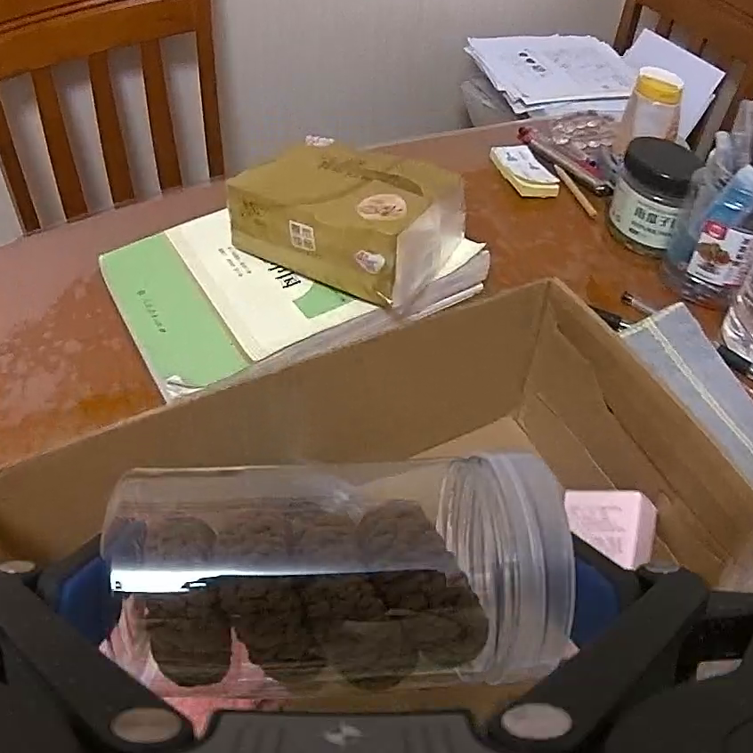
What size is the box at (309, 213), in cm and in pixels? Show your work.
Real span ≈ 14.0 cm
Edge pixels: (227, 197), (457, 244)
Apparent span = √((457 − 227)² + (244 − 197)²) = 235 px
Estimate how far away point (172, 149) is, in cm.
92.0
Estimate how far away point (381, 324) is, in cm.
37.7
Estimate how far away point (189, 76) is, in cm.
86.9
